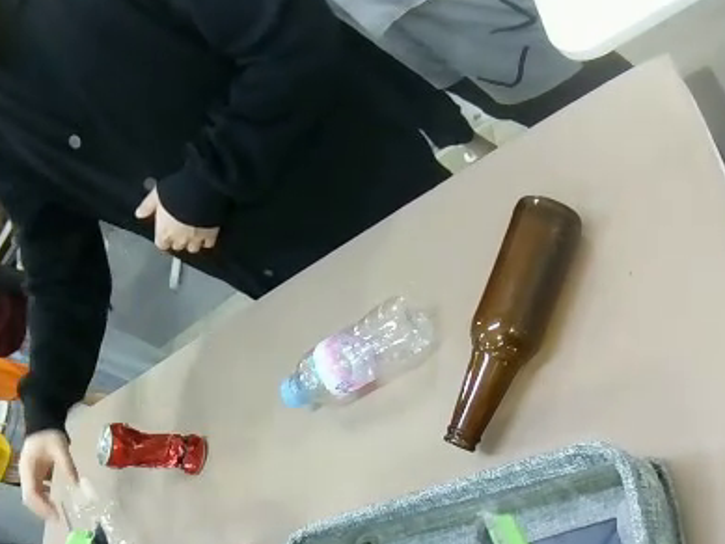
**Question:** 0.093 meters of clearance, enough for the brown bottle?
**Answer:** yes

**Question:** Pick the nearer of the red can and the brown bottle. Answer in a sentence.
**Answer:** Looking at the red can and the brown bottle, what sits nearer the lens is the brown bottle.

